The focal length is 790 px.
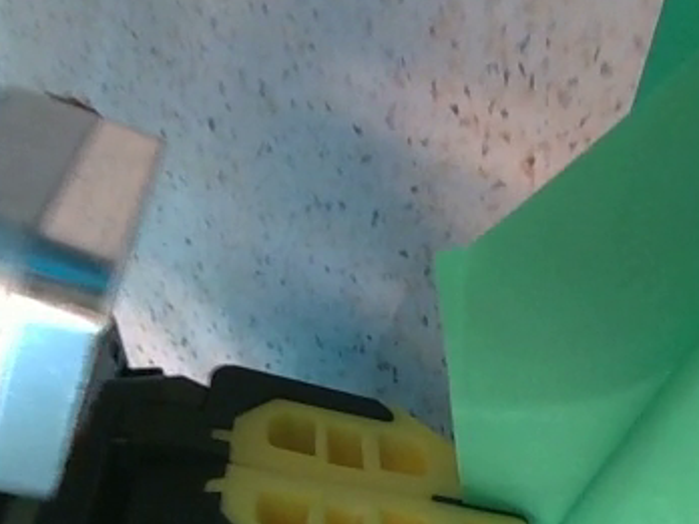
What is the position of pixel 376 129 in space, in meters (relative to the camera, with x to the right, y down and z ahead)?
(0.007, -0.032, 0.194)

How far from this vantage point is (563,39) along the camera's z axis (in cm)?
15.4

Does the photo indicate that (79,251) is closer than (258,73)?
Yes

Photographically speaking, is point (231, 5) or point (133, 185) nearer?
point (133, 185)

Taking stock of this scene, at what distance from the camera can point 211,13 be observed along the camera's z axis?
0.783 ft

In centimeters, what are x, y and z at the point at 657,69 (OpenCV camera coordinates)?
(5.6, -3.5, 14.0)

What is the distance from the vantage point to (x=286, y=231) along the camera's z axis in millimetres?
224

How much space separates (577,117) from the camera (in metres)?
0.153

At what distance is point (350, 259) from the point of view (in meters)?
0.206

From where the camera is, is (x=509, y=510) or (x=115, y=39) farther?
(x=115, y=39)

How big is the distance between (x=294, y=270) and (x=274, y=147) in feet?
0.113

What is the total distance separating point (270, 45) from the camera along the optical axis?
0.220m

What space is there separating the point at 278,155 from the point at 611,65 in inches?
4.04

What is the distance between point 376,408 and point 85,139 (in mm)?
86

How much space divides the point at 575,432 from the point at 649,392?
0.016m

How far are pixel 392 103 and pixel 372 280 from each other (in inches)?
1.72

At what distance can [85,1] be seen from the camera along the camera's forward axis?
294mm

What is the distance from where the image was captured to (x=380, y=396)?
0.203 metres

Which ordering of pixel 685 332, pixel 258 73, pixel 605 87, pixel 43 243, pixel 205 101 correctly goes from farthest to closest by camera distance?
pixel 205 101 > pixel 258 73 > pixel 605 87 > pixel 685 332 > pixel 43 243

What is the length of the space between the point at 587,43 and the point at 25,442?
0.390 ft

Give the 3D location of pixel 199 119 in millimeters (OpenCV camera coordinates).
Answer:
(-45, -43, 249)

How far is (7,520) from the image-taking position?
13.1cm

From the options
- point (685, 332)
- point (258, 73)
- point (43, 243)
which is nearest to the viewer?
point (43, 243)
